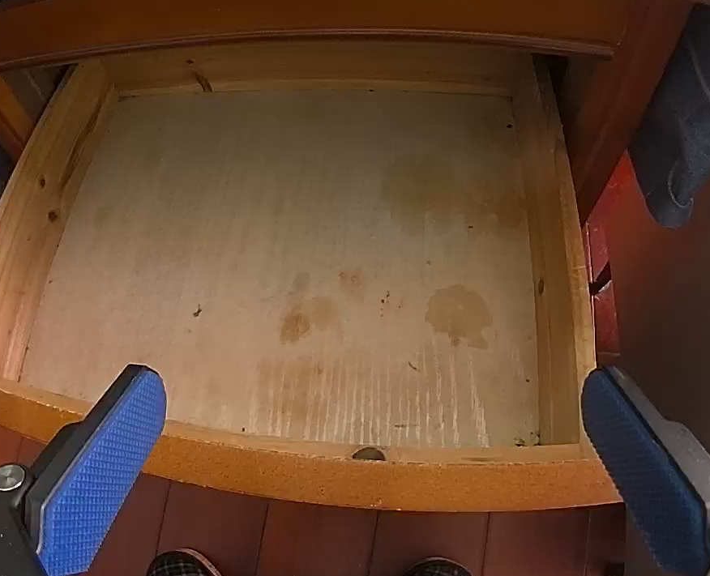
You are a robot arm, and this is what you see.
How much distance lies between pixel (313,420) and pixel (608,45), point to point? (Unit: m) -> 0.249 metres
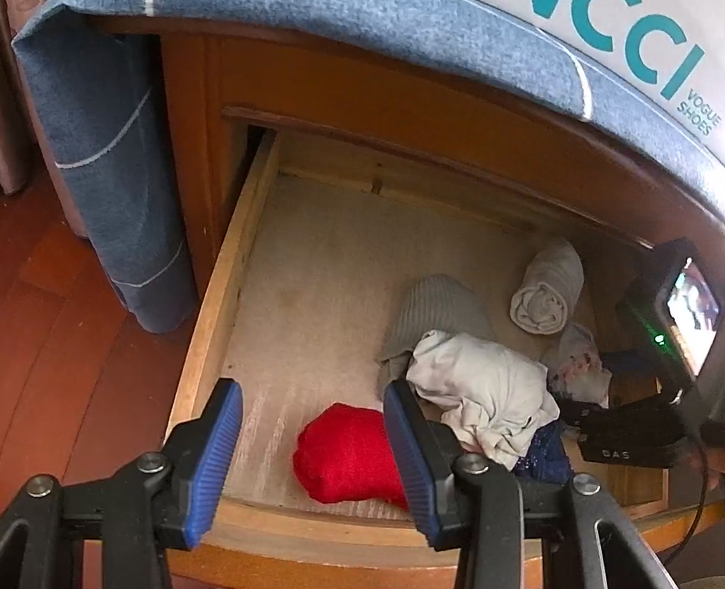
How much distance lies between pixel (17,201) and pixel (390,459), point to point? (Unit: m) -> 0.753 metres
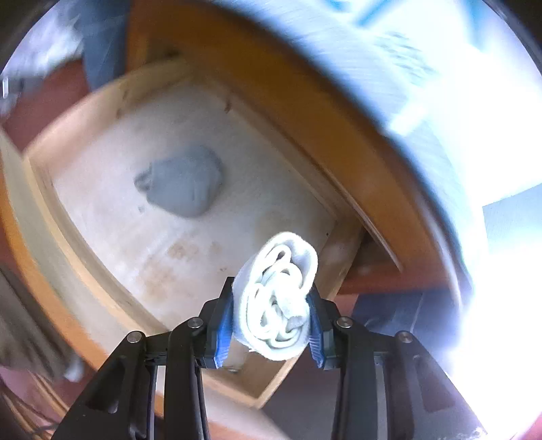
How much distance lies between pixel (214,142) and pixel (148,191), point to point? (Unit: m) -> 0.125 metres
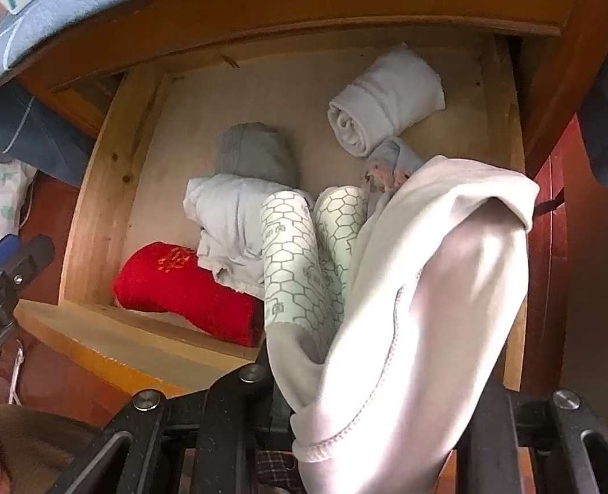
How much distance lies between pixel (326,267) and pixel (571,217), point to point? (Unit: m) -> 0.391 metres
